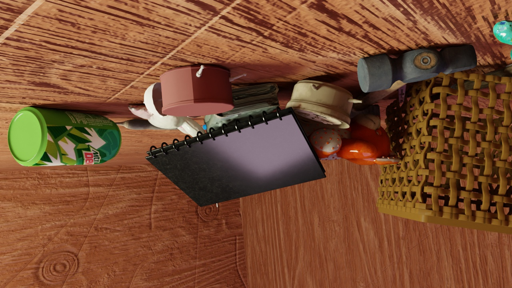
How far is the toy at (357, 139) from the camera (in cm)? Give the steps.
Edge pixels: (302, 123), (399, 161)
Physical size: about 17.7 cm
Size in pixels = sqrt((399 - 302)^2 + (161 - 123)^2) = 104 px
Focal length: about 370 px
Distance = focal length * physical size / size in pixels = 370 * 17.7 / 104 = 63.0 cm
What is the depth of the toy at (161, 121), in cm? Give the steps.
Edge pixels: (130, 111), (203, 130)
Physical size: about 12.1 cm
Size in pixels = sqrt((203 - 130)^2 + (130 - 111)^2) = 75 px
Distance = focal length * physical size / size in pixels = 370 * 12.1 / 75 = 59.7 cm
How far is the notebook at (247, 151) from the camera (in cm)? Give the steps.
Edge pixels: (170, 181), (308, 140)
Physical size: about 22.1 cm
Size in pixels = sqrt((308 - 170)^2 + (181 - 140)^2) = 144 px
Distance = focal length * physical size / size in pixels = 370 * 22.1 / 144 = 56.8 cm
